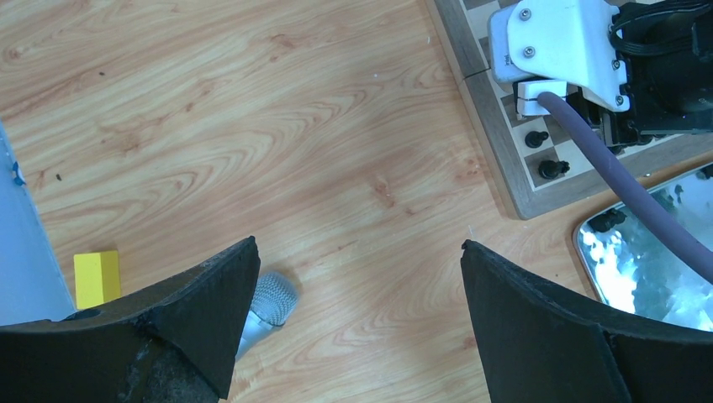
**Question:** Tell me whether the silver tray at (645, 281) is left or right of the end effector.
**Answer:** Right.

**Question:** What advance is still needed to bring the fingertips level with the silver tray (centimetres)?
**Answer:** Roughly 8.4cm.

